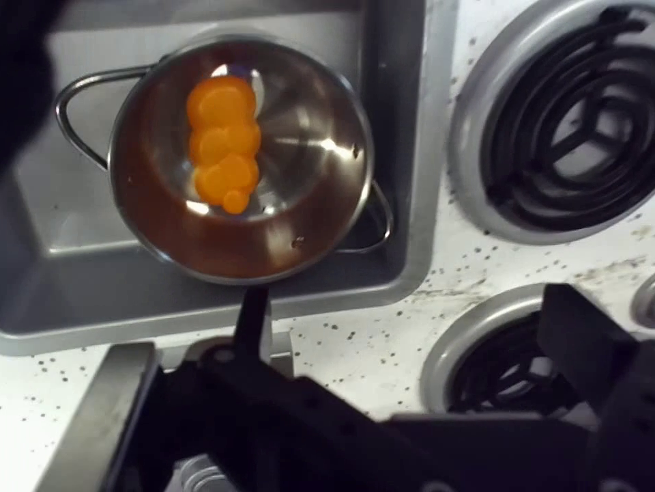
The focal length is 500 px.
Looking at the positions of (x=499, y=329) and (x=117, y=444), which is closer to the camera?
(x=117, y=444)

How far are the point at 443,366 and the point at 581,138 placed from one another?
0.523ft

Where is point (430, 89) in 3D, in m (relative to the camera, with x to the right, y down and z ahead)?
(0.048, -0.072, 0.232)

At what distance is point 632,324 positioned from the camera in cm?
34.4

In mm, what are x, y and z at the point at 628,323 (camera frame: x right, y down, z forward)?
(204, 53, 343)

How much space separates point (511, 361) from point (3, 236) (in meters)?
0.303

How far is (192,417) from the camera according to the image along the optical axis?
4.40 inches

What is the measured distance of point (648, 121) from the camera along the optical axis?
0.249m

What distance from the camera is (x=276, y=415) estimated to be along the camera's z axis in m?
0.088

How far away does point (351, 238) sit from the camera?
10.85 inches

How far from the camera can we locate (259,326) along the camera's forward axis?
12.9cm

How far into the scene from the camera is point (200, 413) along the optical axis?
4.42 inches

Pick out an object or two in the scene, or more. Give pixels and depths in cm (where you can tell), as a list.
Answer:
- orange toy (226,143)
- sink basin (85,334): 26.7 cm
- silver pot (302,225)

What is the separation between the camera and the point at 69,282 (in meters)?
0.277

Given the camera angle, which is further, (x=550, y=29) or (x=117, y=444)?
(x=550, y=29)

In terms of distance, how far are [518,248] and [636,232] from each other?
0.074m

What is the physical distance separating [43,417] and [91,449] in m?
0.270

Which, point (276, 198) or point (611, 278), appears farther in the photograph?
point (611, 278)
